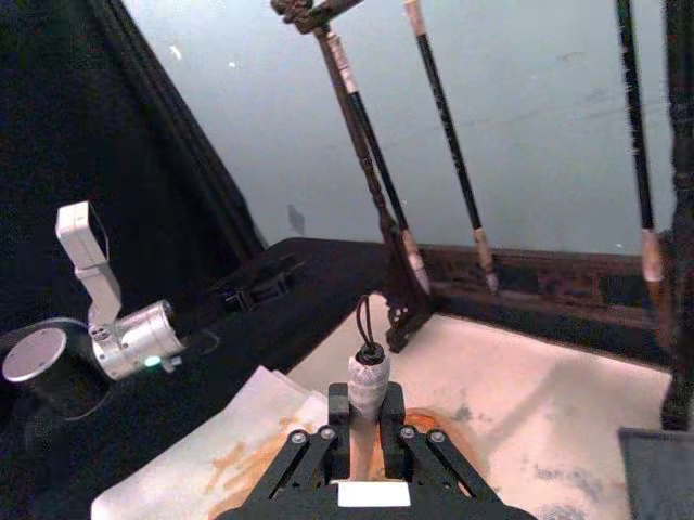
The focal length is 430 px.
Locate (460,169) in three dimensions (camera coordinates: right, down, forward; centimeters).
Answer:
(9.0, -7.1, 33.2)

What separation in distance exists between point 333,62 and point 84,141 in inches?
29.21

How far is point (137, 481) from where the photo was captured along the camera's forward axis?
44.5 cm

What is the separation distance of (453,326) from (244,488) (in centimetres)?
26.7

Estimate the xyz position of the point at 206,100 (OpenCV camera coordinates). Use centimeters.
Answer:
(-29.5, -34.3, 90.8)

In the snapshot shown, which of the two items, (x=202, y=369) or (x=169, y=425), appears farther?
(x=202, y=369)

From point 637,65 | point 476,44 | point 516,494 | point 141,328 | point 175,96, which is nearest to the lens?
point 637,65

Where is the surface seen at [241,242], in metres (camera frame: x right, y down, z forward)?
(-0.260, -0.046, 1.077)

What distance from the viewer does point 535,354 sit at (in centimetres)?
39.2

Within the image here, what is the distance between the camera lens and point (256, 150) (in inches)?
34.77

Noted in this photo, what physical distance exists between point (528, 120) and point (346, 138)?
0.295 m

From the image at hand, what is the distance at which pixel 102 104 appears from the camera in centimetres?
89.2

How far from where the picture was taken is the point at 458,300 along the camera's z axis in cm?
51.1

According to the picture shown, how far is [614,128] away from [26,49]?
999mm

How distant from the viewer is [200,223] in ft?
3.366

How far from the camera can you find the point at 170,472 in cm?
43.8

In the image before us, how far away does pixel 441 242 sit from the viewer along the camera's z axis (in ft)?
2.145

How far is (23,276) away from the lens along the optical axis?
825 millimetres

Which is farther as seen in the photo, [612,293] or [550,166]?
[550,166]

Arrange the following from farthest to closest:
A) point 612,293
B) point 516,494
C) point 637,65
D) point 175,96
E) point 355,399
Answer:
point 175,96
point 612,293
point 516,494
point 637,65
point 355,399

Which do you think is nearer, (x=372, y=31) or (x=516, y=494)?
(x=516, y=494)

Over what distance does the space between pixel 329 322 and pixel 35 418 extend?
0.550 meters

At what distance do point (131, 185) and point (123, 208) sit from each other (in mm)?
54
